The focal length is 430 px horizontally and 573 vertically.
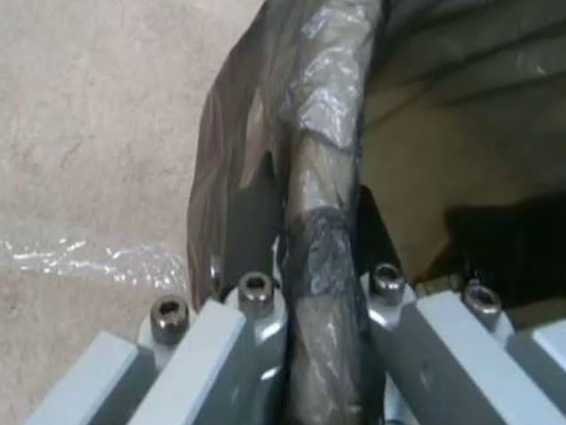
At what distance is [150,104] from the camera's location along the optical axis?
1.801 feet

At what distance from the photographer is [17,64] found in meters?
0.475

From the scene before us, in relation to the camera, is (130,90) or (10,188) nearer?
(10,188)

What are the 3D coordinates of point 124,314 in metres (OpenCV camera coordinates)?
(-0.165, 0.080, 0.433)

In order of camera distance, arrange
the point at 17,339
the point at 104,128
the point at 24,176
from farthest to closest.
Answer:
the point at 104,128 → the point at 24,176 → the point at 17,339

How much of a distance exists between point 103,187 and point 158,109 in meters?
0.120

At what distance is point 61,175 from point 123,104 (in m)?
0.112

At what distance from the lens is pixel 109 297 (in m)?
0.433

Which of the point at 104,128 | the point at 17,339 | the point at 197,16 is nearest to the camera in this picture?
the point at 17,339

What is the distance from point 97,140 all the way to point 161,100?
0.103 meters

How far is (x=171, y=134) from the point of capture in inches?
21.59

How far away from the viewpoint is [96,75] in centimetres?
52.3

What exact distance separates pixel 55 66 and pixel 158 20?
168 millimetres

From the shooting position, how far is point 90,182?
0.468 metres

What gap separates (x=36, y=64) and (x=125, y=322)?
26.8 centimetres

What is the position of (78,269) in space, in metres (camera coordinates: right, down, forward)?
(-0.212, 0.045, 0.427)

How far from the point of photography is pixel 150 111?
544 millimetres

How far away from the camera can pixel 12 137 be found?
1.439 ft

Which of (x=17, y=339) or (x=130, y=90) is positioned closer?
(x=17, y=339)

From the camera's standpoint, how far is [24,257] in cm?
40.0

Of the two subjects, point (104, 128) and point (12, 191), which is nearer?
point (12, 191)

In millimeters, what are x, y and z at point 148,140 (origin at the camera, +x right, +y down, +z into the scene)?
(-172, -69, 529)

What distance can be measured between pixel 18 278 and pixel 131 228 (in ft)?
0.399
